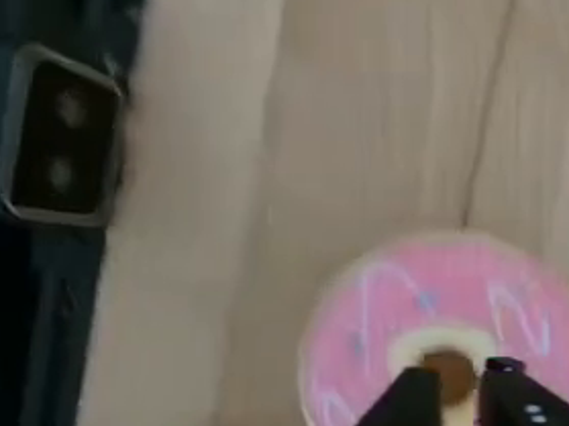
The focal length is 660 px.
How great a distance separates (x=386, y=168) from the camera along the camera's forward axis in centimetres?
18.6

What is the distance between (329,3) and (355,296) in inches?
3.35

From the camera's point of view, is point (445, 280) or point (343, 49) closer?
point (445, 280)

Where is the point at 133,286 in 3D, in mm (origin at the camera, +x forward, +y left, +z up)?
(204, 44, -22)

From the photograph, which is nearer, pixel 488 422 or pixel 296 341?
pixel 488 422

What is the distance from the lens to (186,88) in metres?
0.202

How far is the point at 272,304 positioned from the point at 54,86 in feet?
0.261

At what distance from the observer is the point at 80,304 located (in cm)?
20.9

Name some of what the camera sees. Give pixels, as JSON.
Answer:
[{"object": "large pink donut", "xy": [443, 359]}]

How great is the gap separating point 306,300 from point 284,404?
1.23 inches

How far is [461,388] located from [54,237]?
12.9 cm

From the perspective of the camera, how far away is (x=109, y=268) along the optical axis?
207 millimetres

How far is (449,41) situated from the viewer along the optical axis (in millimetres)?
183

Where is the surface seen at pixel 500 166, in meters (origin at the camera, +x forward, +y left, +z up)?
(0.178, -0.060, 0.013)

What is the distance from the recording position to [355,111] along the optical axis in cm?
18.9

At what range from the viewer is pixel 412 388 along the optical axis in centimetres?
8.8

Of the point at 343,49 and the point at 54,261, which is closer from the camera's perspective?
the point at 343,49

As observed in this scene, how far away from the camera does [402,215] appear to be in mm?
184
